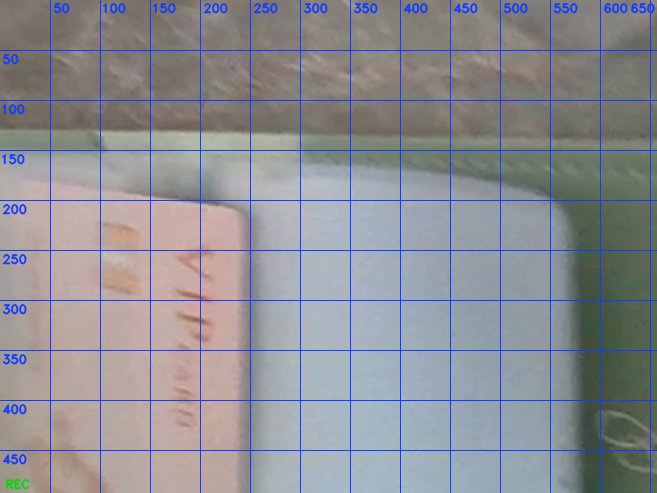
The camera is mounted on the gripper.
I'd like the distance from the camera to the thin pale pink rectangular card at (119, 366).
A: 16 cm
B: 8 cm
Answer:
A
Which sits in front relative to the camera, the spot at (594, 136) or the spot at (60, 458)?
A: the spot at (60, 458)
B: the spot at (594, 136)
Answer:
B
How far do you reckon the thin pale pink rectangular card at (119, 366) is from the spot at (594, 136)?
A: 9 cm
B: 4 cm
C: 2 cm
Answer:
A
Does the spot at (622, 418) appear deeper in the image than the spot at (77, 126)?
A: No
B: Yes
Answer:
A
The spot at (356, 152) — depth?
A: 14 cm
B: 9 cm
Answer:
A
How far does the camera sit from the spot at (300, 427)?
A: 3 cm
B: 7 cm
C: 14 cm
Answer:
C
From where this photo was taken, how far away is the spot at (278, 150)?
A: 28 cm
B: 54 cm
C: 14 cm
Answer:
C
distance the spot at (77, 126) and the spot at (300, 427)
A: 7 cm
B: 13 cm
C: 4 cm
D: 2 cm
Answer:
A
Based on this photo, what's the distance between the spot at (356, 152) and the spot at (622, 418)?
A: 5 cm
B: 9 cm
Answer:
A
